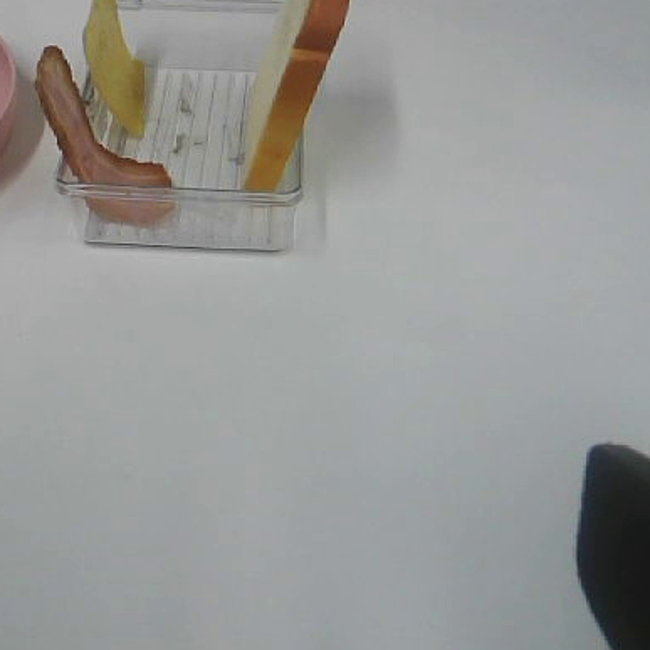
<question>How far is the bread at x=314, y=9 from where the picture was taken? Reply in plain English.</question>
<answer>It's roughly 41.6 centimetres from the lens.</answer>
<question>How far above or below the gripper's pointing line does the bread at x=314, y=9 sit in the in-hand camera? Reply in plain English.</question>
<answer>About 5.7 centimetres up.</answer>
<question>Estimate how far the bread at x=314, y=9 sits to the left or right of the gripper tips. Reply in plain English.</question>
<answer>About 4.2 centimetres to the right.</answer>
